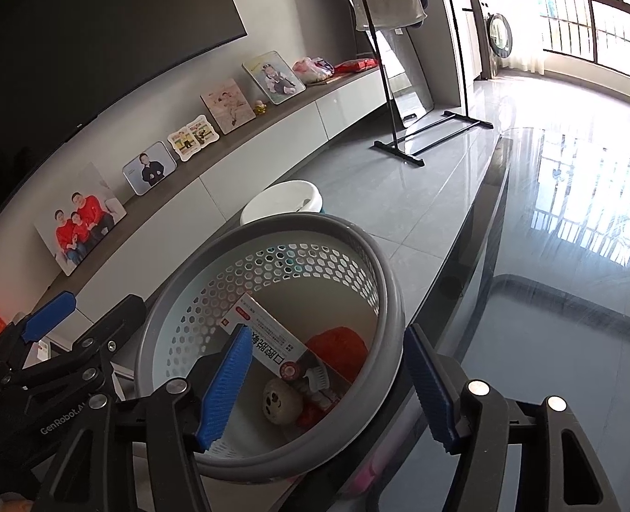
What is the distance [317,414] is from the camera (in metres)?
0.340

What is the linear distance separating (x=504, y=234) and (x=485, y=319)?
0.100 metres

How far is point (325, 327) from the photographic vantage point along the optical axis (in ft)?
1.311

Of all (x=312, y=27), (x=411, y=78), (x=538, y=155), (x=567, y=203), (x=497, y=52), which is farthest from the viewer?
(x=497, y=52)

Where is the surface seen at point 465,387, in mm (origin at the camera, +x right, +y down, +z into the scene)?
(44, 38, 69)

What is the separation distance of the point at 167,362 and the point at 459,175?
114.1cm

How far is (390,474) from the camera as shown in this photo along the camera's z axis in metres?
0.138

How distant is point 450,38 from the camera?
113.1cm

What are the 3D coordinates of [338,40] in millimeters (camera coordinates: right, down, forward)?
(114, -1203, 1254)

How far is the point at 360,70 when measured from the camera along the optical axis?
3.588 ft

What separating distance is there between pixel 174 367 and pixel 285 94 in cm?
110.4

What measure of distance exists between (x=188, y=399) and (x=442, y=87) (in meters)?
1.945

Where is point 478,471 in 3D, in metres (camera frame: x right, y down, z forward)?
(0.034, 0.046, 0.040)

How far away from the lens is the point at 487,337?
0.181 meters

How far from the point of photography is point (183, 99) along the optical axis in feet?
2.928

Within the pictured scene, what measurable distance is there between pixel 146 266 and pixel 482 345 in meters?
0.830

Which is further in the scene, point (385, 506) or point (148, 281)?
point (148, 281)

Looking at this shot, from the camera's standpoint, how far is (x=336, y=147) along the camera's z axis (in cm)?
146.9

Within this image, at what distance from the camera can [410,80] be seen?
143.7 cm

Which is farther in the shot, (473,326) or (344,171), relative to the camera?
(344,171)

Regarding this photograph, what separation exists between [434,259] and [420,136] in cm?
84.8

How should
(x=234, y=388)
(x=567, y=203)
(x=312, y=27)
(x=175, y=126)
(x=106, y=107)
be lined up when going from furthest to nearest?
(x=312, y=27), (x=175, y=126), (x=106, y=107), (x=567, y=203), (x=234, y=388)

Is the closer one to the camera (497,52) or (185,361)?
(185,361)
